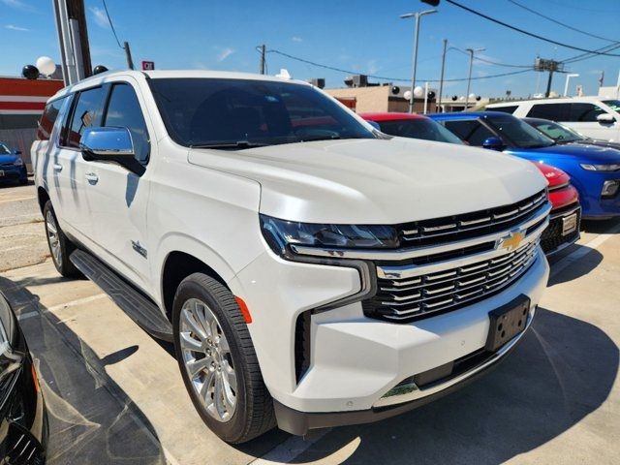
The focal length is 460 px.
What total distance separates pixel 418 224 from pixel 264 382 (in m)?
0.90

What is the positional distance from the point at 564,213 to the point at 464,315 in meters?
3.09

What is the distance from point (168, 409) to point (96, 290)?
2.39 metres

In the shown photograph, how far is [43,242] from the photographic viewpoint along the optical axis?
6613 mm

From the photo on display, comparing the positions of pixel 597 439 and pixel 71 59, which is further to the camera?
pixel 71 59

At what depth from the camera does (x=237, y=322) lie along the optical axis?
6.39 ft

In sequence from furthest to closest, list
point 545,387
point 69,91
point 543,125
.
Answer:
point 543,125, point 69,91, point 545,387

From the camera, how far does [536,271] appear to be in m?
2.50

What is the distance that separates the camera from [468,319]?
1918mm

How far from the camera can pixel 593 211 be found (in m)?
6.04

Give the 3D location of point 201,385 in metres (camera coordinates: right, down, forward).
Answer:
(-0.58, 0.81, 2.42)

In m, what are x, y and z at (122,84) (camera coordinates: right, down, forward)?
(-1.29, -1.02, 3.15)

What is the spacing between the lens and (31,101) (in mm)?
21688

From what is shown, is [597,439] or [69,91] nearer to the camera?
[597,439]

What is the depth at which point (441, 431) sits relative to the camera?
7.80ft

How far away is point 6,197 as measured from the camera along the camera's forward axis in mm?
12234

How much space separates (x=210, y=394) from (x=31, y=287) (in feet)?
10.8

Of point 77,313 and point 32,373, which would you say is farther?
point 77,313

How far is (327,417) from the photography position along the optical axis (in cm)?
179

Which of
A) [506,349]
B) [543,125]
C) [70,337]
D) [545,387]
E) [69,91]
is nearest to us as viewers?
[506,349]

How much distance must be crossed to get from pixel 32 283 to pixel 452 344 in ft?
14.9

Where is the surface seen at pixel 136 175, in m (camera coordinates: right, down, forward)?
(-1.03, -0.33, 2.70)

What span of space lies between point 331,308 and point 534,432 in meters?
1.47
